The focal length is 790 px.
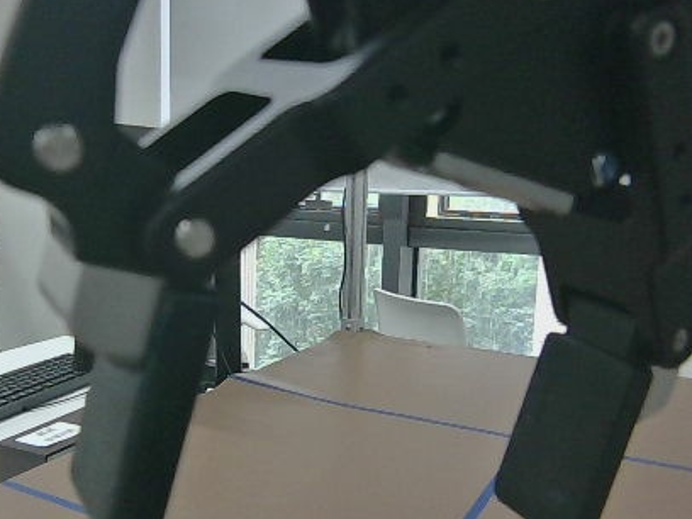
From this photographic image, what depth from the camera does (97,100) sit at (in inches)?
3.58

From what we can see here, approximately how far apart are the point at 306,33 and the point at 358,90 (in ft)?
0.089

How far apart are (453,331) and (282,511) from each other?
55.67 inches

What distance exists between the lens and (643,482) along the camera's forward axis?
80.4cm

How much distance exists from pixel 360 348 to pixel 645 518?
0.621 m

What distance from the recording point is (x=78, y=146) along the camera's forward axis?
0.091 metres

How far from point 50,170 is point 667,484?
2.716 ft

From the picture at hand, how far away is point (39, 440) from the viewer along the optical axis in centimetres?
91.3

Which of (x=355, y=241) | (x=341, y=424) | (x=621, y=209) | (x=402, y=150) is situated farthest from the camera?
(x=355, y=241)

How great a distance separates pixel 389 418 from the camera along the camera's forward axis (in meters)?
0.953

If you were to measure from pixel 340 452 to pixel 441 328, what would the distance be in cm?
126.9

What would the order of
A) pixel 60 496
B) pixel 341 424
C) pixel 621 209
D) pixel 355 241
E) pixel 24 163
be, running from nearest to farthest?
pixel 24 163
pixel 621 209
pixel 60 496
pixel 341 424
pixel 355 241

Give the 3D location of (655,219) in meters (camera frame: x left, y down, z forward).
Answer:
(-0.052, -0.007, 0.138)

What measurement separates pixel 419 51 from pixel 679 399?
1.105m

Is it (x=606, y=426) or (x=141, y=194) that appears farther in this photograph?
(x=606, y=426)

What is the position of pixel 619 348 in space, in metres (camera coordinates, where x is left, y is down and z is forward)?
(-0.052, 0.017, 0.156)

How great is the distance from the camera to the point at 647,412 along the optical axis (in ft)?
0.531

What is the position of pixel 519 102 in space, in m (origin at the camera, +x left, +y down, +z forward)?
(-0.026, -0.024, 0.122)

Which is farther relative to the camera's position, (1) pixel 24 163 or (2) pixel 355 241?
(2) pixel 355 241

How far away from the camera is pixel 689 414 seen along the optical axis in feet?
3.386

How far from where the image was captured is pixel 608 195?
5.58 inches

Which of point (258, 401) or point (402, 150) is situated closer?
point (402, 150)

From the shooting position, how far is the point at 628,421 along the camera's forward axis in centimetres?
15.9
